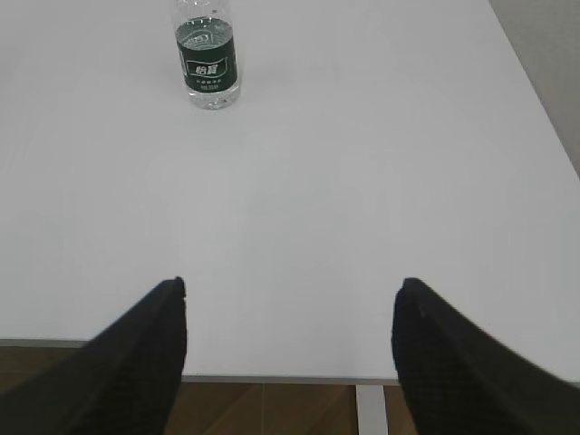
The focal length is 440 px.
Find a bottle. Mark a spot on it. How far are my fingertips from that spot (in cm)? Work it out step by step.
Where the fingertips would meet: at (288, 294), depth ≈ 12.1 cm
Bottle: at (202, 22), depth ≈ 44.2 cm
Ahead = object depth − fingertip depth = 44.2 − 12.1 = 32.1 cm
Right of the fingertips ≈ -8.8 cm
Down from the fingertips ≈ -20.2 cm
Straight-line distance = √(ahead² + right² + down²) = √(32.1² + (-8.8)² + (-20.2)²) = 38.9 cm
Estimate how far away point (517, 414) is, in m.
0.062
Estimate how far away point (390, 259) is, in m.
0.395
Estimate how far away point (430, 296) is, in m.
0.105
